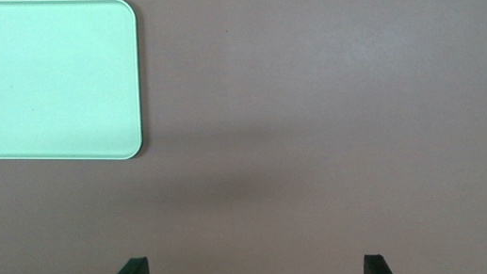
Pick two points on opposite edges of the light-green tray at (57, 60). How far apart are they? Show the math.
Real size ≈ 26.5 cm
Edges: (59, 0), (59, 157)
Apparent size = 157 - 0 = 157 px
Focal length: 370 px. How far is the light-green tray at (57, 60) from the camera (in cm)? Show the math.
Distance from the camera = focal length · real size / apparent size = 370 · 26.5 / 157 = 62.5 cm
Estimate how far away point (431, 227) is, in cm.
61.9
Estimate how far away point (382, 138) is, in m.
0.604
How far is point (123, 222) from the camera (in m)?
0.641
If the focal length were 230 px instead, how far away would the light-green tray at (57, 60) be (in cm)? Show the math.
Distance from the camera = focal length · real size / apparent size = 230 · 26.5 / 157 = 38.8 cm
